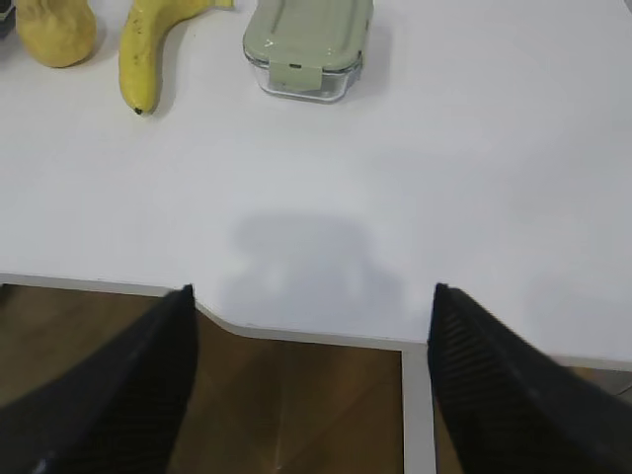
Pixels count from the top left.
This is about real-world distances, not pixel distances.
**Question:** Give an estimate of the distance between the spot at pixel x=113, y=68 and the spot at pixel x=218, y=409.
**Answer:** 83.1 cm

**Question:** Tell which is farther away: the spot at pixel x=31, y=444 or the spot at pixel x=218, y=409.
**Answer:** The spot at pixel x=218, y=409

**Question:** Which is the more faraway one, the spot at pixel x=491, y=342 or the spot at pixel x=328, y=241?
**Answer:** The spot at pixel x=328, y=241

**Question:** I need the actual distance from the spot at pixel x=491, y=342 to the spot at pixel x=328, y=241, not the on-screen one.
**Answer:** 27.4 cm

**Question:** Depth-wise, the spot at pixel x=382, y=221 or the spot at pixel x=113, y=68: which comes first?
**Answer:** The spot at pixel x=382, y=221

